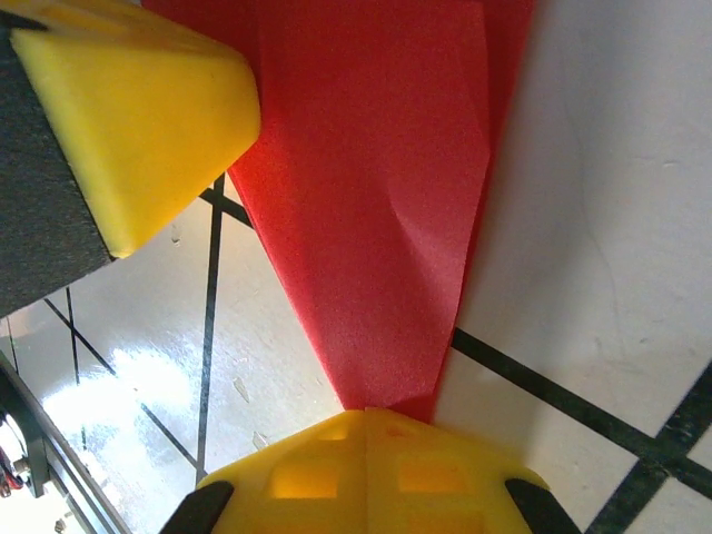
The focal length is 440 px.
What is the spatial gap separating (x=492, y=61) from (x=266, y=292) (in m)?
0.070

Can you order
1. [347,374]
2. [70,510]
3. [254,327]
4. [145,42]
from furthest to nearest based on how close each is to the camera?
[70,510] > [254,327] > [347,374] > [145,42]

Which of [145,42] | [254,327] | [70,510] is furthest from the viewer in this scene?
[70,510]

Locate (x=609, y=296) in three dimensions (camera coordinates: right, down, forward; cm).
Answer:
(3.5, 0.3, 6.0)

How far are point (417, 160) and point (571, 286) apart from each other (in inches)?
1.16

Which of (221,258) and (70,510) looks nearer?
(221,258)

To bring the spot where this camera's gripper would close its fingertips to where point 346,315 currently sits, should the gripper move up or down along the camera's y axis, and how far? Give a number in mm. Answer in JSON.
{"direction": "up", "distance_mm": 26}

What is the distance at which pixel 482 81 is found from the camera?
61 mm

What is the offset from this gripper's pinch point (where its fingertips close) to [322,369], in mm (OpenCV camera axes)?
(-10, -12, 8)

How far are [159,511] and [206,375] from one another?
0.336ft

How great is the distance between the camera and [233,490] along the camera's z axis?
0.204 feet

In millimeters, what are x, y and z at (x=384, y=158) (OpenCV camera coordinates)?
(5, -19, 73)

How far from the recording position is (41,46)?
0.179 feet

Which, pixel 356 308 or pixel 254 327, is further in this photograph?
pixel 254 327

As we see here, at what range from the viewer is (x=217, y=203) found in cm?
10.9

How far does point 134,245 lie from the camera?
7.3cm

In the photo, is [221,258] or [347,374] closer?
[347,374]

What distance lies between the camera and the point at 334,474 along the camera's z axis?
0.222 ft

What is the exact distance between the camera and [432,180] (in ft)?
0.227

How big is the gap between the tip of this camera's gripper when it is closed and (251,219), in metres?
0.053

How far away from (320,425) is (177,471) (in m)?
0.116

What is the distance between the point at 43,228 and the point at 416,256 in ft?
0.194

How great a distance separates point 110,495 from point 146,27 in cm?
24.5

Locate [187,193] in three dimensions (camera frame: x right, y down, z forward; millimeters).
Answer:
(-30, -14, 78)

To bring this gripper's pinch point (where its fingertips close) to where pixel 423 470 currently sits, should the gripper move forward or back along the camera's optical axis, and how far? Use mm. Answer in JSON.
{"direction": "back", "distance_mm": 23}

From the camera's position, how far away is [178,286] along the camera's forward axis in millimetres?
131

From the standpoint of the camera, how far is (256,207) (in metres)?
0.096
